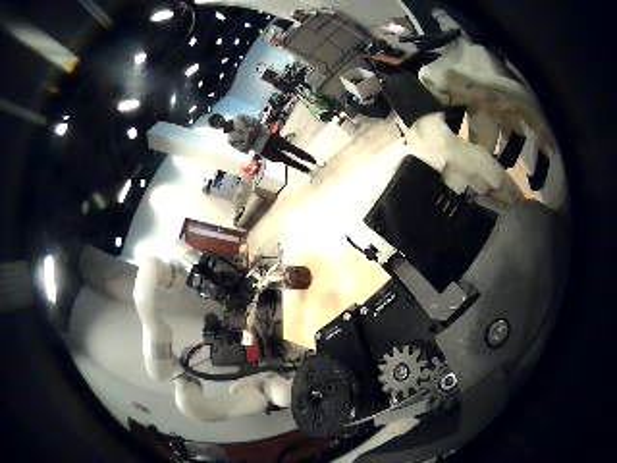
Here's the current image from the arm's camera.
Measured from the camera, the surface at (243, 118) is 1376 millimeters away.
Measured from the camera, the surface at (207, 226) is 3829 millimeters away.
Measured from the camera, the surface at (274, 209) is 3141 millimeters away.
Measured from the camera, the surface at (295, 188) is 2601 millimeters away.
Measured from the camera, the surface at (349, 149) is 1719 millimeters away.
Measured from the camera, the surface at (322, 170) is 2080 millimeters away.
